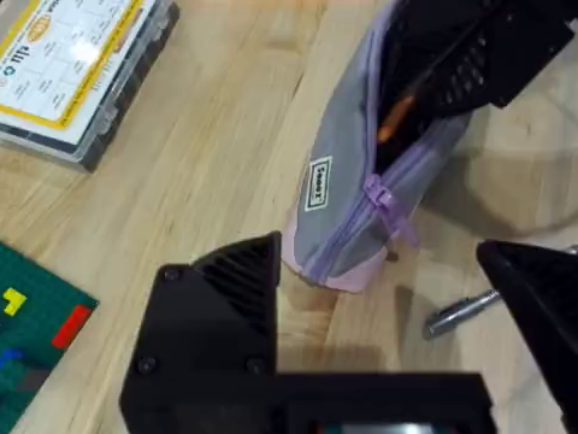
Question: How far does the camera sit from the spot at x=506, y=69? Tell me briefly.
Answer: Around 25.4 cm.

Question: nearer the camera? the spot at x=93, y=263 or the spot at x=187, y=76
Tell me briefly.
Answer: The spot at x=93, y=263 is the nearer one.

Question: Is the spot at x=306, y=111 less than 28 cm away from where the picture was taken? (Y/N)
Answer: N

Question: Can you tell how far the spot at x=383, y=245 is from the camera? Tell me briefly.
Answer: Maybe 32.3 cm.

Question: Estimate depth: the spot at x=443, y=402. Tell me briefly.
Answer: About 8.7 cm.

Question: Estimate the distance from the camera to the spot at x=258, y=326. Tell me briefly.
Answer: Maybe 12.0 cm.

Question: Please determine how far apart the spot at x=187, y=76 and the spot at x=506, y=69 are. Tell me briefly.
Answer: They're about 28.0 cm apart.

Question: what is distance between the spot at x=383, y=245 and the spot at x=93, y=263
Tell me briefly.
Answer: It comes to 23.0 cm.

